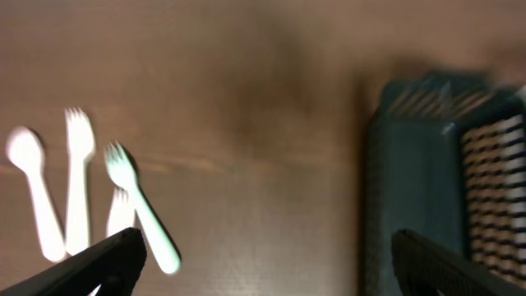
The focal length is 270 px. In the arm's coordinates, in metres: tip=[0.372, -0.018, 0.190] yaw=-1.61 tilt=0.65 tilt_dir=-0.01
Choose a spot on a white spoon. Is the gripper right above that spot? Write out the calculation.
White spoon: at (29, 176)
Spot straight below the gripper: (266, 215)
Gap right in the picture ~ -0.280 m
Gap up in the picture ~ 0.041 m
Picture right, in the arm's axes = (cos(yaw), sin(yaw)) = (cos(-1.61), sin(-1.61)) = (-0.039, -0.999)
Picture up, in the arm's axes = (-sin(yaw), cos(yaw)) = (0.999, -0.039)
Move = gap right * picture right + gap up * picture up = -0.280 * (-0.039, -0.999) + 0.041 * (0.999, -0.039) = (0.052, 0.278) m
Goal = tip + move = (0.372, -0.018) + (0.052, 0.278) = (0.424, 0.260) m
Distance to move = sqrt(0.052**2 + 0.278**2) = 0.283 m
Lined up (within 0.02 m)? 0.283 >= 0.02, so no
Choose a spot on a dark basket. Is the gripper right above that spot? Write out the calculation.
Dark basket: at (378, 189)
Spot straight below the gripper: (266, 215)
Gap right in the picture ~ 0.115 m
Gap up in the picture ~ 0.029 m
Picture right, in the arm's axes = (cos(yaw), sin(yaw)) = (cos(-1.61), sin(-1.61)) = (-0.039, -0.999)
Picture up, in the arm's axes = (-sin(yaw), cos(yaw)) = (0.999, -0.039)
Move = gap right * picture right + gap up * picture up = 0.115 * (-0.039, -0.999) + 0.029 * (0.999, -0.039) = (0.024, -0.116) m
Goal = tip + move = (0.372, -0.018) + (0.024, -0.116) = (0.396, -0.134) m
Distance to move = sqrt(0.024**2 + (-0.116)**2) = 0.118 m
Lined up (within 0.02 m)? 0.118 >= 0.02, so no
